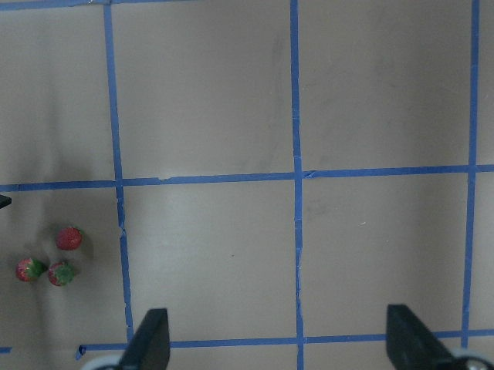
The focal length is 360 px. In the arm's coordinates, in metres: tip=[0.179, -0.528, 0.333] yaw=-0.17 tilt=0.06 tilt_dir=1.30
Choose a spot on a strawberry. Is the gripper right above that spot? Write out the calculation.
Strawberry: pixel (29, 269)
Spot straight below the gripper: (258, 216)
Offset right in the picture ≈ -0.305 m
Offset up in the picture ≈ -0.060 m
Picture right, in the arm's axes = (cos(yaw), sin(yaw)) = (cos(-0.17), sin(-0.17)) = (0.986, -0.169)
Picture up, in the arm's axes = (-sin(yaw), cos(yaw)) = (0.169, 0.986)
Move = offset right * picture right + offset up * picture up = -0.305 * (0.986, -0.169) + (-0.060) * (0.169, 0.986) = (-0.311, -0.008) m
New position = tip + move = (0.179, -0.528) + (-0.311, -0.008) = (-0.132, -0.536) m
Distance to move = sqrt((-0.311)^2 + (-0.008)^2) = 0.311 m
Lined up (within 0.02 m)? 0.311 >= 0.02, so no
